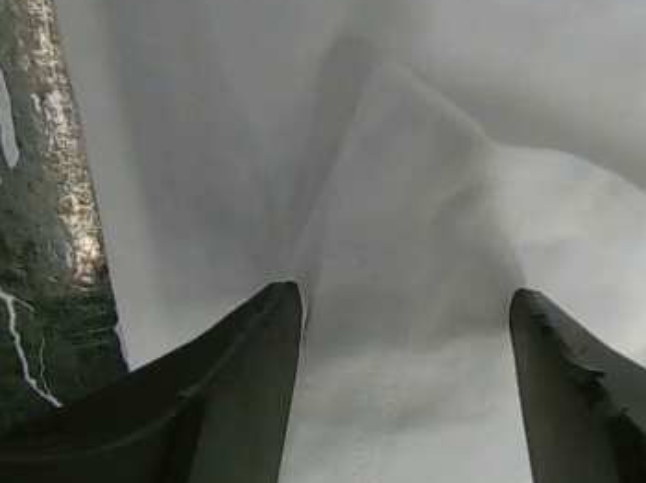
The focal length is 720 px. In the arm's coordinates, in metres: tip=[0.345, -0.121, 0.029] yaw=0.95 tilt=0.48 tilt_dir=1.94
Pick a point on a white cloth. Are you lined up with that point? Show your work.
White cloth: pixel (430, 39)
Spot straight below the gripper: (393, 285)
Gap right in the image ≈ 0.010 m
Gap up in the image ≈ 0.051 m
Image right, in the arm's axes = (cos(yaw), sin(yaw)) = (cos(0.95), sin(0.95)) = (0.582, 0.813)
Image up, in the arm's axes = (-sin(yaw), cos(yaw)) = (-0.813, 0.582)
Move = gap right × image right + gap up × image up = 0.010 × (0.582, 0.813) + 0.051 × (-0.813, 0.582) = (-0.036, 0.038) m
Target = tip + move = (0.345, -0.121) + (-0.036, 0.038) = (0.309, -0.083) m
Length of the move = √((-0.036)² + 0.038²) = 0.052 m
Lined up (within 0.02 m)? 0.052 ≥ 0.02, so no
